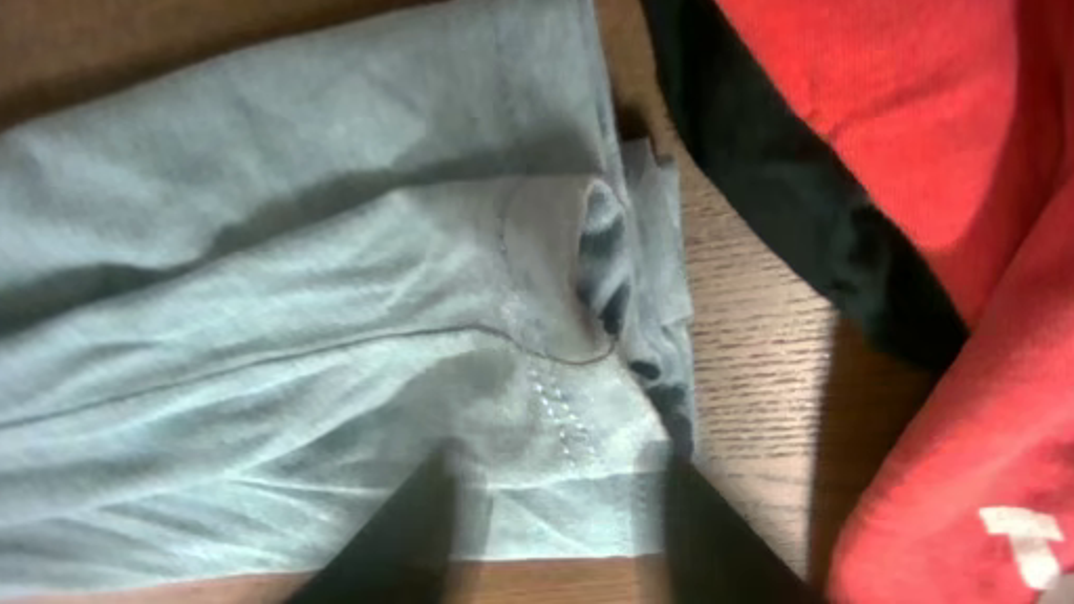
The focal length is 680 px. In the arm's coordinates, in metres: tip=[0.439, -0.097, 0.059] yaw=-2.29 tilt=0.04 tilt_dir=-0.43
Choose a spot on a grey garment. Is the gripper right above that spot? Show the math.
Grey garment: at (301, 265)
Going straight down, the gripper lands at: (556, 345)
Error right in the picture ~ -0.051 m
Error up in the picture ~ 0.010 m
Picture right, in the arm's axes = (cos(yaw), sin(yaw)) = (cos(-2.29), sin(-2.29)) = (-0.659, -0.752)
Picture up, in the arm's axes = (-sin(yaw), cos(yaw)) = (0.752, -0.659)
Move = error right * picture right + error up * picture up = -0.051 * (-0.659, -0.752) + 0.010 * (0.752, -0.659) = (0.041, 0.032) m
Goal = tip + move = (0.439, -0.097) + (0.041, 0.032) = (0.480, -0.065) m
Length of the move = sqrt(0.041**2 + 0.032**2) = 0.052 m
Lined up (within 0.02 m)? 0.052 >= 0.02, so no
